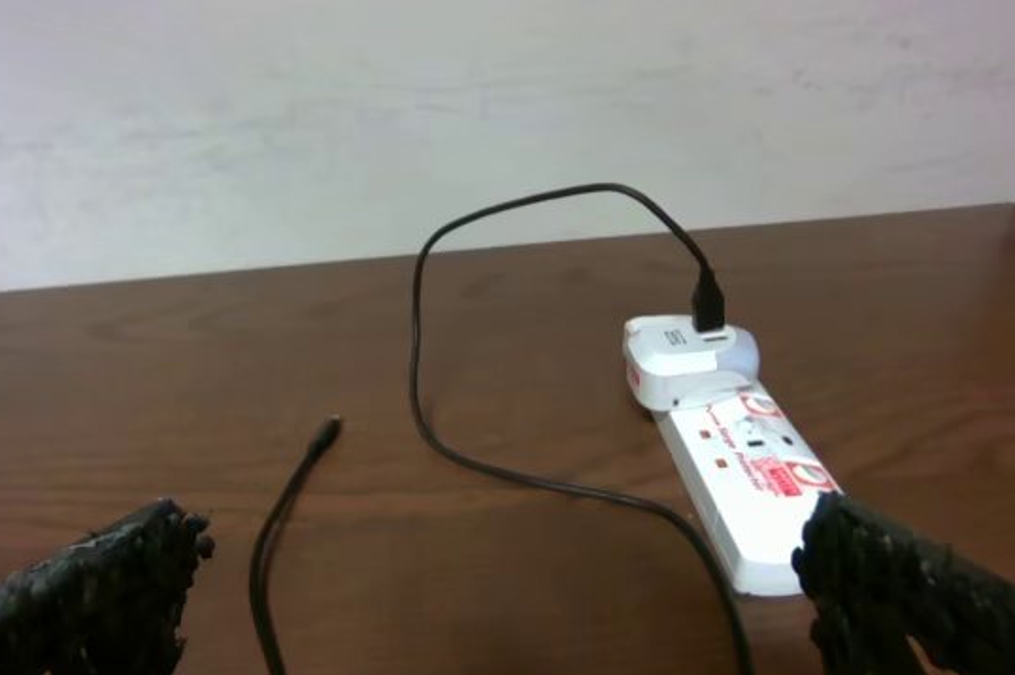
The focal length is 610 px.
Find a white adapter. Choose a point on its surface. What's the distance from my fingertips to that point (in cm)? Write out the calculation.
Where the fingertips would meet: at (483, 561), depth ≈ 9.5 cm
White adapter: at (751, 472), depth ≈ 29.3 cm
Ahead = object depth − fingertip depth = 29.3 − 9.5 = 19.8 cm
Right of the fingertips ≈ 12.8 cm
Down from the fingertips ≈ 3.0 cm
Straight-line distance = √(ahead² + right² + down²) = √(19.8² + 12.8² + 3.0²) = 23.8 cm
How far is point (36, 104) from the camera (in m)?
0.531
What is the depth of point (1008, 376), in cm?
37.9
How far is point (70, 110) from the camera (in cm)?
53.5
